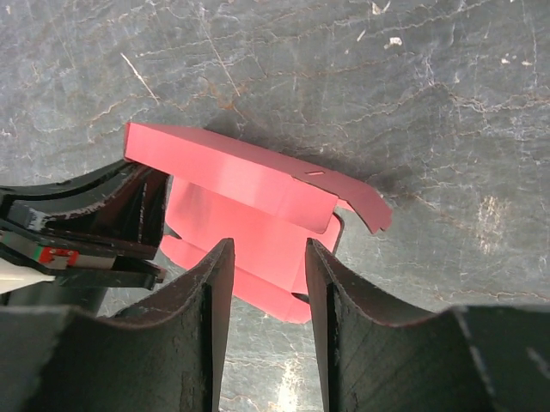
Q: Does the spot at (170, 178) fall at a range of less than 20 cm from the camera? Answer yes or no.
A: No
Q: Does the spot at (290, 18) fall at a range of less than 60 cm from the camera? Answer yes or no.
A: Yes
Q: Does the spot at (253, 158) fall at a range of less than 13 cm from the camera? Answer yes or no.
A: No
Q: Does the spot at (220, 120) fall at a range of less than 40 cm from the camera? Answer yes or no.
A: Yes
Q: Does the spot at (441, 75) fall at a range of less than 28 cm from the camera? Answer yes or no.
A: Yes
